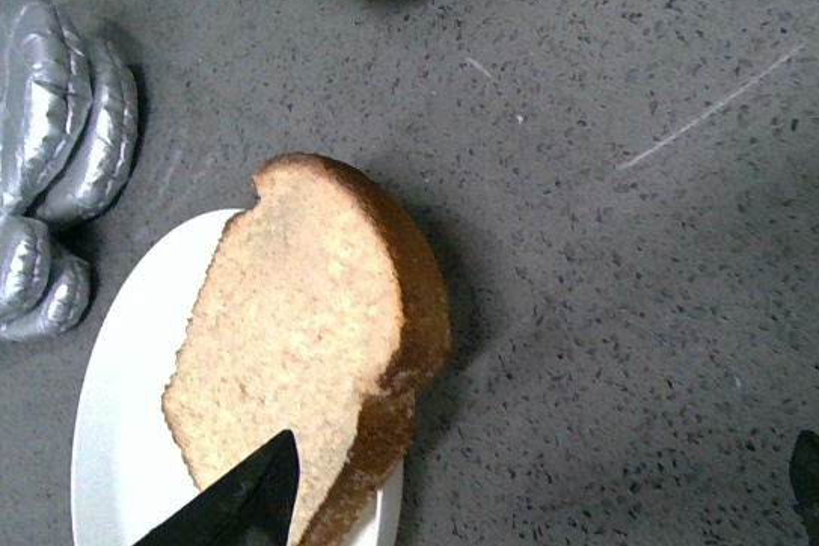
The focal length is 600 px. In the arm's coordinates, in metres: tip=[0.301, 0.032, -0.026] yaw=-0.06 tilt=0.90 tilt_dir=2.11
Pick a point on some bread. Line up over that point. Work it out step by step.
Bread: pixel (317, 338)
Spot straight below the gripper: (654, 440)
Offset right in the picture ≈ -0.082 m
Offset up in the picture ≈ 0.025 m
Picture right, in the arm's axes = (cos(yaw), sin(yaw)) = (cos(-0.06), sin(-0.06)) = (0.998, -0.060)
Picture up, in the arm's axes = (-sin(yaw), cos(yaw)) = (0.060, 0.998)
Move = offset right × picture right + offset up × picture up = -0.082 × (0.998, -0.060) + 0.025 × (0.060, 0.998) = (-0.080, 0.030) m
New position = tip + move = (0.301, 0.032) + (-0.080, 0.030) = (0.221, 0.062) m
Length of the move = √((-0.080)² + 0.030²) = 0.085 m
Lined up to begin with (within 0.02 m)? 0.085 ≥ 0.02, so no
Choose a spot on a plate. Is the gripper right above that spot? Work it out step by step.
Plate: pixel (128, 471)
Spot straight below the gripper: (654, 440)
Offset right in the picture ≈ -0.238 m
Offset up in the picture ≈ -0.022 m
Picture right, in the arm's axes = (cos(yaw), sin(yaw)) = (cos(-0.06), sin(-0.06)) = (0.998, -0.060)
Picture up, in the arm's axes = (-sin(yaw), cos(yaw)) = (0.060, 0.998)
Move = offset right × picture right + offset up × picture up = -0.238 × (0.998, -0.060) + (-0.022) × (0.060, 0.998) = (-0.239, -0.008) m
New position = tip + move = (0.301, 0.032) + (-0.239, -0.008) = (0.062, 0.024) m
Length of the move = √((-0.239)² + (-0.008)²) = 0.239 m
Lined up (within 0.02 m)? 0.239 ≥ 0.02, so no
